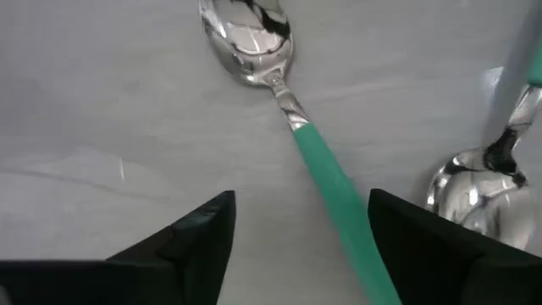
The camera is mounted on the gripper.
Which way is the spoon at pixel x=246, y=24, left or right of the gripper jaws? left
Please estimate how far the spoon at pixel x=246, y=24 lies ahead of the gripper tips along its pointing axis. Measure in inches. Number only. 2.0
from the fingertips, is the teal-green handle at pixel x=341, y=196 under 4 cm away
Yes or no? Yes.
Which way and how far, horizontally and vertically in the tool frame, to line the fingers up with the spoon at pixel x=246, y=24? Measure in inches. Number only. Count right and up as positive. (-0.9, 2.7)
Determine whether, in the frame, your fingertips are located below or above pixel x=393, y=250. Above.
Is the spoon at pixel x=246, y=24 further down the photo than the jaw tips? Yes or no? No.
